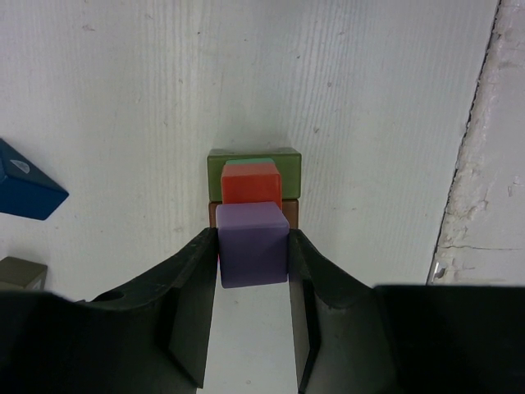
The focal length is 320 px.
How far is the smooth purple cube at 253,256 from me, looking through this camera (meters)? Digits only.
0.141
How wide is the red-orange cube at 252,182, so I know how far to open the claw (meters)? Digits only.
0.029
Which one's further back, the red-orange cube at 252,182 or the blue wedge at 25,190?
blue wedge
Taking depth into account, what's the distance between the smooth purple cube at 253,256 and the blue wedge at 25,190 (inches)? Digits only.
6.5
